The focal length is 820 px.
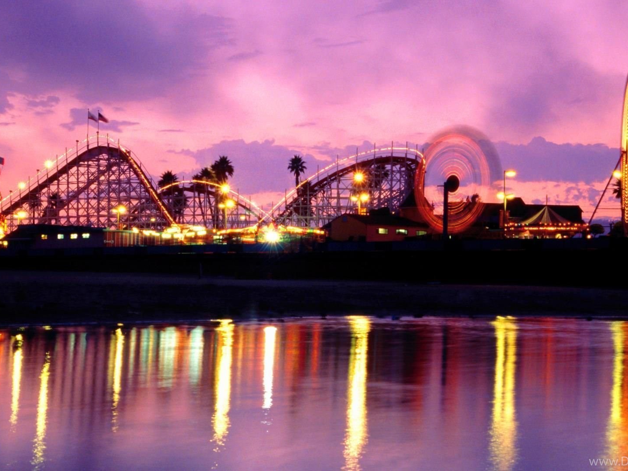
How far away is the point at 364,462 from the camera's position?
28.6 feet

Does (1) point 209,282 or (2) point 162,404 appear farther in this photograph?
(1) point 209,282

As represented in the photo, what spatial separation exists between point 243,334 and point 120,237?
2408 inches

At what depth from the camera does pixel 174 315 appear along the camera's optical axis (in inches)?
1027

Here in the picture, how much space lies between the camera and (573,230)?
2663 inches

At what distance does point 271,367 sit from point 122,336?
6337mm

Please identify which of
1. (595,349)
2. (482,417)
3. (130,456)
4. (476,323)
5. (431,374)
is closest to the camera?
(130,456)

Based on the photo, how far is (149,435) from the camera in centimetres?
986

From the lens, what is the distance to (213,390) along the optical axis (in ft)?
42.9

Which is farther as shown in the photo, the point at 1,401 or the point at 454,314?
the point at 454,314

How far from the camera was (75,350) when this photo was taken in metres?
17.6

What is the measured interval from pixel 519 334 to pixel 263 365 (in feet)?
28.9

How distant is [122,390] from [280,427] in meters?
3.63

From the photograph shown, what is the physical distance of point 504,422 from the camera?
10625mm

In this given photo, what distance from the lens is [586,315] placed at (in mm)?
28844

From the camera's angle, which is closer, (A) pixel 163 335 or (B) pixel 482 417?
(B) pixel 482 417

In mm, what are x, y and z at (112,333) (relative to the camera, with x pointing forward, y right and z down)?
(21288, -5156, 2511)

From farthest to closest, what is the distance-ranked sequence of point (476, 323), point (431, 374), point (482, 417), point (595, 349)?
point (476, 323) > point (595, 349) > point (431, 374) > point (482, 417)

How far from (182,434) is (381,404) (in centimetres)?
321

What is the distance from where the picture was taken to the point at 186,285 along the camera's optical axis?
36.5 metres

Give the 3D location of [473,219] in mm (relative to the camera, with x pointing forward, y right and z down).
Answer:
(55229, 10758, -1099)

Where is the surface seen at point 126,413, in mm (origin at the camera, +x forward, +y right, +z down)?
(11174, -2526, 2393)

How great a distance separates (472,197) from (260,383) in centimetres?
5079
